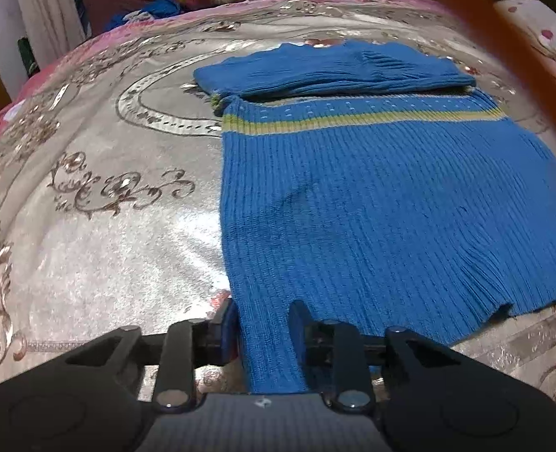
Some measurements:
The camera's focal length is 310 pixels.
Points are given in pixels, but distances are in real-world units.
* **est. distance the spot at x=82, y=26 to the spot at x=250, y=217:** 2334mm
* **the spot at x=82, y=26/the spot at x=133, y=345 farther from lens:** the spot at x=82, y=26
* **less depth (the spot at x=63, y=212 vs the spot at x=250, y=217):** the spot at x=250, y=217
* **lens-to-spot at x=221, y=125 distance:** 286mm
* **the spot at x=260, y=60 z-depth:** 398mm
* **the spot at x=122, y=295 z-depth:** 177mm
